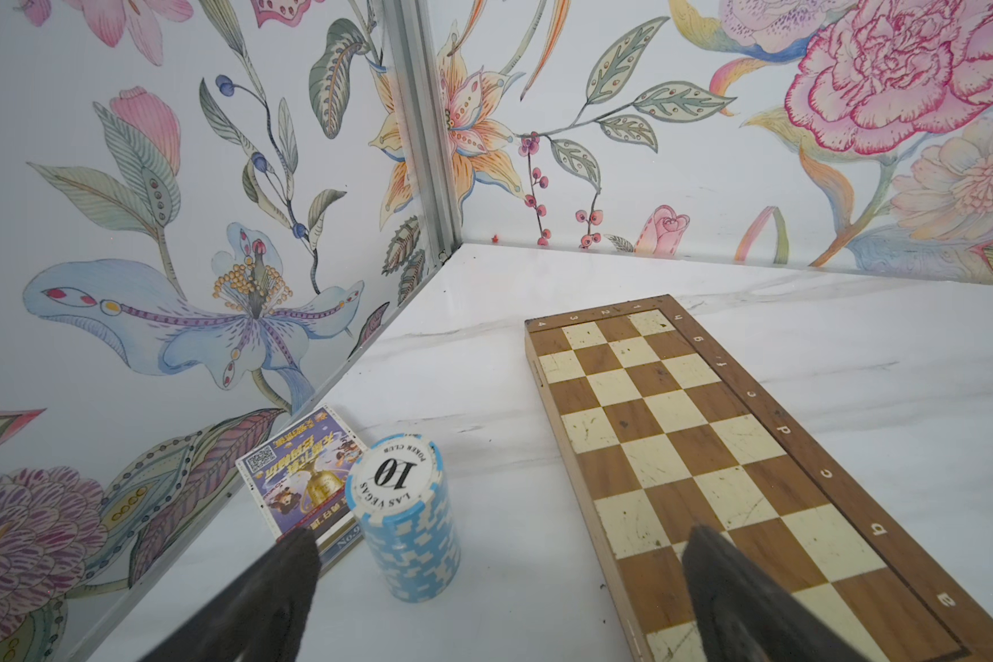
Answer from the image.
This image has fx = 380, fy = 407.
Input: Estimate the distance between the fingertips and the folded chessboard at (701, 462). I need it in metres.
Output: The folded chessboard is 0.137 m away.
Input: How far forward until the jaws are level with the card box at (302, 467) in metres?
Output: 0.102 m from the fingertips.
Input: Identify whether the card box is left or right of the gripper in the image.
Output: Pretty sure it's left.
